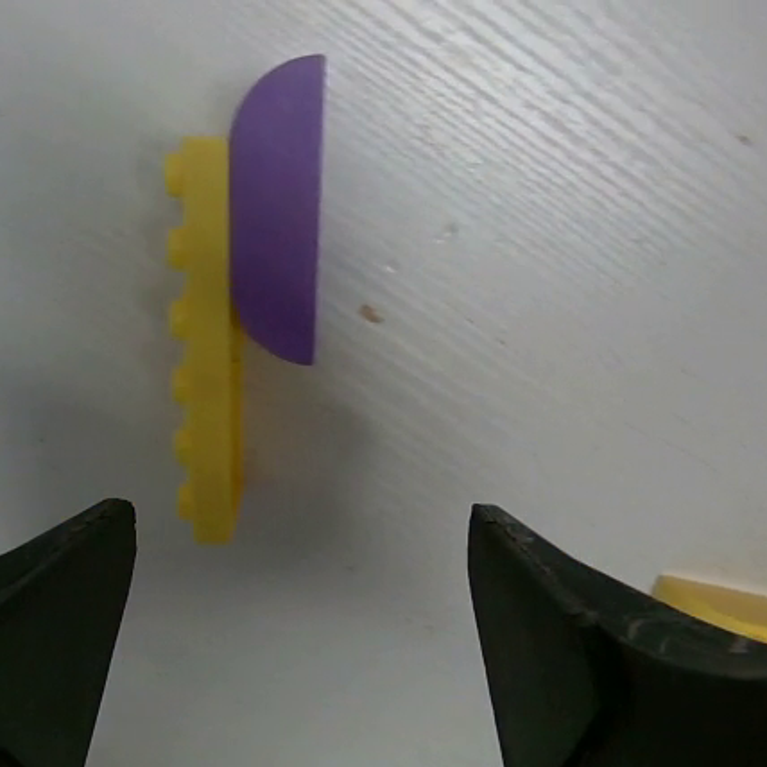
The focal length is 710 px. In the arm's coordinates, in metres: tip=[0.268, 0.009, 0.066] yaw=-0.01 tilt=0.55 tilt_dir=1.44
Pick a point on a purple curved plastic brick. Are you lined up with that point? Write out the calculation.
Purple curved plastic brick: pixel (275, 135)
Going straight down, the gripper lands at: (292, 430)
Gap right in the picture ≈ -0.004 m
Gap up in the picture ≈ 0.077 m
Picture right, in the arm's axes = (cos(yaw), sin(yaw)) = (cos(-0.01), sin(-0.01)) = (1.000, -0.010)
Picture up, in the arm's axes = (-sin(yaw), cos(yaw)) = (0.010, 1.000)
Move = gap right × picture right + gap up × picture up = -0.004 × (1.000, -0.010) + 0.077 × (0.010, 1.000) = (-0.003, 0.077) m
Target = tip + move = (0.268, 0.009) + (-0.003, 0.077) = (0.265, 0.086) m
Length of the move = √((-0.003)² + 0.077²) = 0.077 m
Lined up (within 0.02 m)? 0.077 ≥ 0.02, so no
